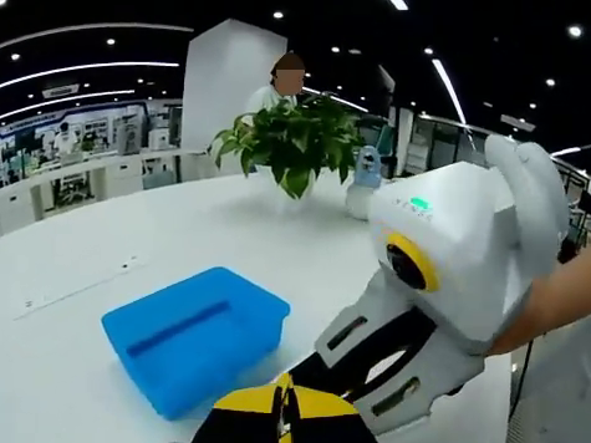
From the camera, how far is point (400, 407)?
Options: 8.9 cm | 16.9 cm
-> 8.9 cm
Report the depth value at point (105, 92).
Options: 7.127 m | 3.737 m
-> 3.737 m
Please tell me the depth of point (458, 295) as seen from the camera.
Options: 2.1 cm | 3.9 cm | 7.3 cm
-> 7.3 cm
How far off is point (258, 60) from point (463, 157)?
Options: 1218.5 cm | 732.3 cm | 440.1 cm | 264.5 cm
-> 440.1 cm
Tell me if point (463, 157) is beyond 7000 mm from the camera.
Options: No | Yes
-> No
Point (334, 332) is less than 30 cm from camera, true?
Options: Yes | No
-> Yes
